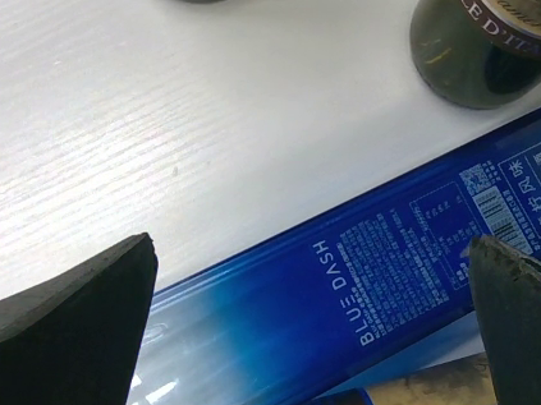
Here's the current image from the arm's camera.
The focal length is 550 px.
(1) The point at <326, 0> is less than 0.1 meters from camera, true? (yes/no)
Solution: No.
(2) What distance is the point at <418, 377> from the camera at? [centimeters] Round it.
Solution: 21 centimeters.
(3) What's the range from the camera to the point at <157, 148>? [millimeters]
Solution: 275 millimeters.
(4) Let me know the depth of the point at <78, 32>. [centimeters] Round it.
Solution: 29 centimeters.
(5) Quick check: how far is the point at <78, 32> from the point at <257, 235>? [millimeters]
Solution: 138 millimeters.
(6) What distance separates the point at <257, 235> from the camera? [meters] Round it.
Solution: 0.27 meters.
